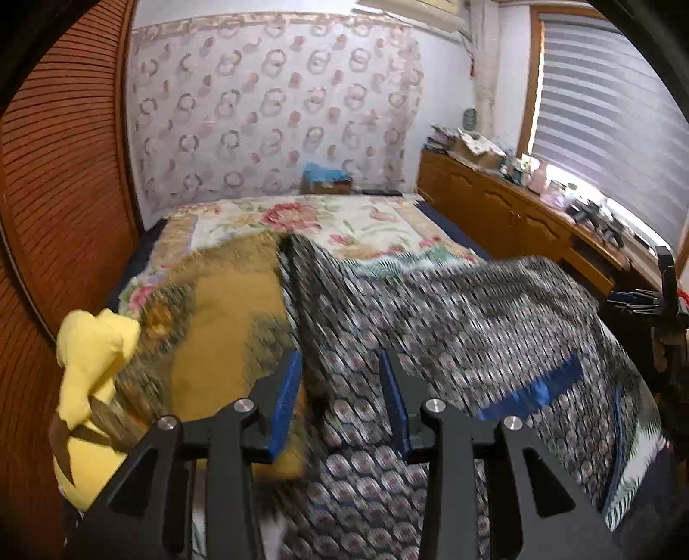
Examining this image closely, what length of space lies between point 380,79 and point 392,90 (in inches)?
5.51

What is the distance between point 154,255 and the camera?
0.776 meters

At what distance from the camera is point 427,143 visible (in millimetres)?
2045

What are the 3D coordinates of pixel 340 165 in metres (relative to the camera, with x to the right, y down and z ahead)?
(-0.022, -0.972, 1.987)

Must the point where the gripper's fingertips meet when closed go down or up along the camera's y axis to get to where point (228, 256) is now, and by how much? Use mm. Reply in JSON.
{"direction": "up", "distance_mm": 69}

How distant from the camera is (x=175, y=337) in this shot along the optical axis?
0.589 feet

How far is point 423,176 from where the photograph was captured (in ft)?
7.178

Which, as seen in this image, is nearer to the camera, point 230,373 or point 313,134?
point 230,373

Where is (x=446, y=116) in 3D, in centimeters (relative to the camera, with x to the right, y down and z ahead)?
(94.6, -155.2, 192.9)

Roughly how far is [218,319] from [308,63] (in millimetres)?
2054

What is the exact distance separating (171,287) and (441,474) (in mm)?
261

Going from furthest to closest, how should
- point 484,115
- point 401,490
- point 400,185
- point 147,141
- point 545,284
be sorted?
point 400,185
point 484,115
point 147,141
point 545,284
point 401,490

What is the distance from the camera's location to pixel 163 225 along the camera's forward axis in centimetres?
97.1

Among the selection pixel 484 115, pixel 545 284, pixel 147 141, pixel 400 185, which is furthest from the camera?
pixel 400 185

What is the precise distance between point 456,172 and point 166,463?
2149 millimetres

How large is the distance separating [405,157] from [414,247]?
1486mm

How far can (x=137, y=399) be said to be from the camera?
0.451 ft

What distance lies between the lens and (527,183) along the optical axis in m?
1.414

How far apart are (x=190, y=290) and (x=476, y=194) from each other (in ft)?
6.177

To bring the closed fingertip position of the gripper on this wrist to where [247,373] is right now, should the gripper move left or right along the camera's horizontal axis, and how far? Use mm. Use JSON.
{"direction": "left", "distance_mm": 63}

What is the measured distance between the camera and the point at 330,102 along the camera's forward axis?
1655mm

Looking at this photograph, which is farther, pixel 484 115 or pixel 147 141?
pixel 484 115

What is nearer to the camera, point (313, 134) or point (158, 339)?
point (158, 339)

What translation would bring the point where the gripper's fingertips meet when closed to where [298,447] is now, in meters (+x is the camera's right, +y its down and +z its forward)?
(-0.026, 0.062, 0.005)

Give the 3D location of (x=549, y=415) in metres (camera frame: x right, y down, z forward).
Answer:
(0.224, 0.141, 0.194)

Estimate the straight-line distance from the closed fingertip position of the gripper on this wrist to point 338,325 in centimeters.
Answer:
12.4

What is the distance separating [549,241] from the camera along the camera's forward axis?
1.111 metres
